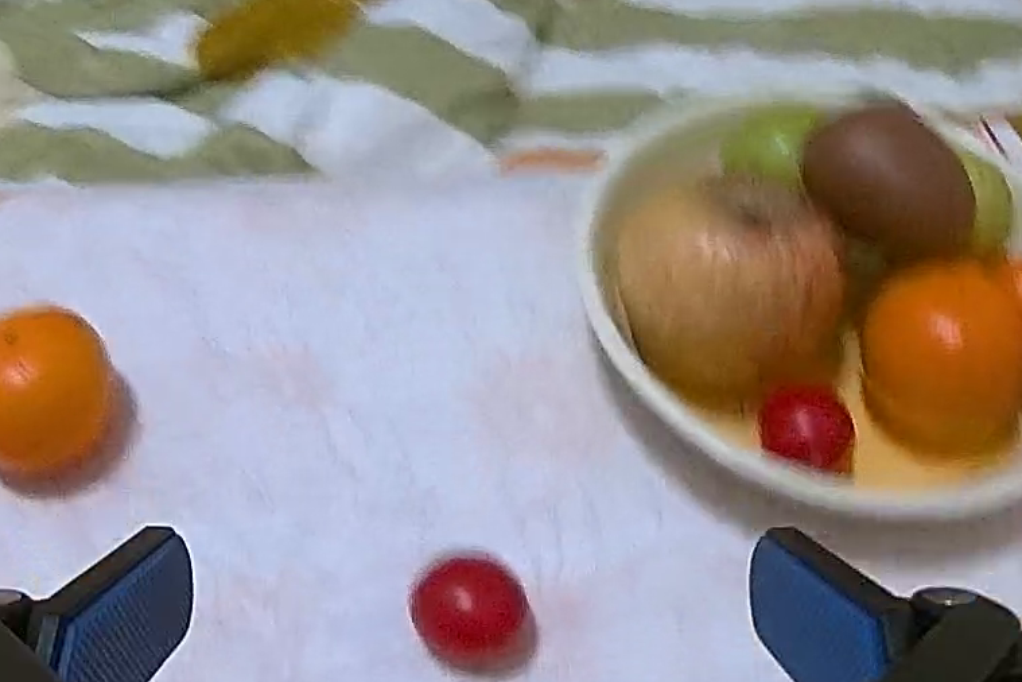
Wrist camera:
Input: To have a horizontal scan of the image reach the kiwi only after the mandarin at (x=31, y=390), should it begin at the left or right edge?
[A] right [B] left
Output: [B]
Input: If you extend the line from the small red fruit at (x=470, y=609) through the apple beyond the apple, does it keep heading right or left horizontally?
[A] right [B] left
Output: [A]
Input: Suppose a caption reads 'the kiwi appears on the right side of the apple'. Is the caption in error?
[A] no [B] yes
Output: [A]
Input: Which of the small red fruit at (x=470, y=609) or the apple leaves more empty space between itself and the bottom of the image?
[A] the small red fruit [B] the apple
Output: [B]
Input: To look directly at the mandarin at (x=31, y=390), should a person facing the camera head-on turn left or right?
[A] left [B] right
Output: [B]
